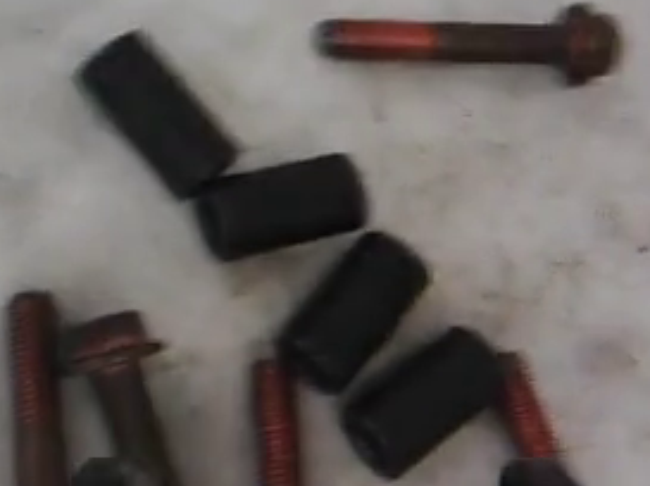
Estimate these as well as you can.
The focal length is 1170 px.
Seen from the camera, the spot at pixel 108,158 lies at a depth of 24.7 cm.
In this image, the depth of the spot at pixel 348,363 is roughly 23.4 cm.
The camera is separated from the spot at pixel 351,167 by 24.7 cm.
distance from the spot at pixel 196,444 to the spot at pixel 277,408 is roughly 1.8 cm
